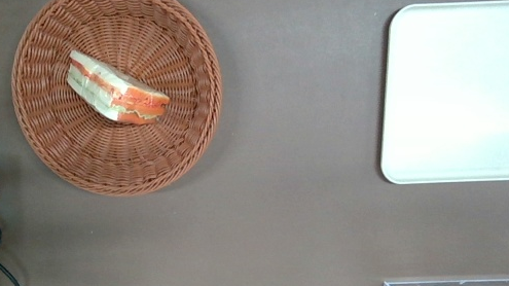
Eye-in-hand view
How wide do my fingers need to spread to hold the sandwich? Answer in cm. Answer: 5.7 cm.
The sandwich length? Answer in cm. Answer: 14.0 cm.
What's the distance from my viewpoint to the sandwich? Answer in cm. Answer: 48.1 cm.
